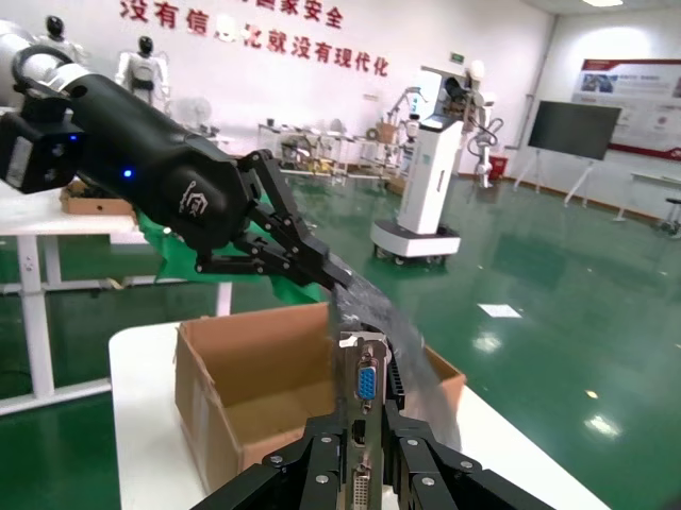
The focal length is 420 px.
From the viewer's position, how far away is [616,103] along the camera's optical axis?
6016 mm

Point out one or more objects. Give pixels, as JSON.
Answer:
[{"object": "graphics card", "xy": [362, 408]}]

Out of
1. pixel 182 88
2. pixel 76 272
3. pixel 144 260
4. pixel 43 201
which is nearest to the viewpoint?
pixel 43 201

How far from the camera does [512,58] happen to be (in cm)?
697.7

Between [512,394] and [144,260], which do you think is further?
[144,260]

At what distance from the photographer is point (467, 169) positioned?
685.4 cm

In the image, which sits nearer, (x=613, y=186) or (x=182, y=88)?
(x=182, y=88)

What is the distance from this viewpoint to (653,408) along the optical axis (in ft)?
6.704

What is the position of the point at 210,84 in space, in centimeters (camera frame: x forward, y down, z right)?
(559.9, -234.4, -179.0)

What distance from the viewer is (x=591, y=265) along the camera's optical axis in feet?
13.457

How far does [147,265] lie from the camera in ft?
8.862

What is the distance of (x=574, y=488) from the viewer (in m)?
0.596

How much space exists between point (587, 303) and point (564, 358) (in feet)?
3.498

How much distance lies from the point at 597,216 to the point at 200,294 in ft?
20.193

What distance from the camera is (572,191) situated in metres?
6.449

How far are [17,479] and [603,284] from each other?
13.447 ft

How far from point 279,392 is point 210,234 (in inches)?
17.55

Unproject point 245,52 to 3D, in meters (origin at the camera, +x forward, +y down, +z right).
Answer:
(5.641, -2.798, -1.327)
